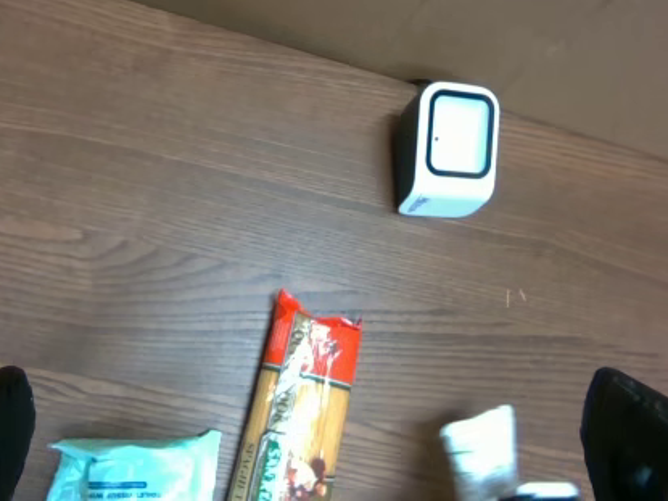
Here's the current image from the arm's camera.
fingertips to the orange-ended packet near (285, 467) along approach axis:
0.222 m
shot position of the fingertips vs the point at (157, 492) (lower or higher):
higher
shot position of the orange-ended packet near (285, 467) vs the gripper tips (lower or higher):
lower
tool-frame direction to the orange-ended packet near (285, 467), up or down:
down
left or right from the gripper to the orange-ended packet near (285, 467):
left
